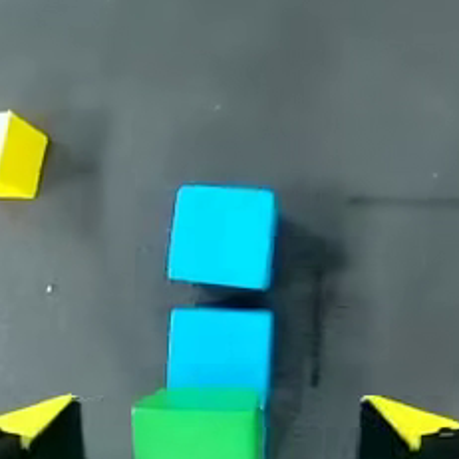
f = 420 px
Relative to the camera, the blue cubes at (221, 235) sits at a depth of 12.8 cm.
The estimated depth of the green cube at (201, 454) from the camera is 9.1 cm.
The distance of the green cube at (201, 454) from the blue cubes at (221, 235) is about 6.4 cm.
Measured across, the blue cubes at (221, 235) comes to 3.1 cm.
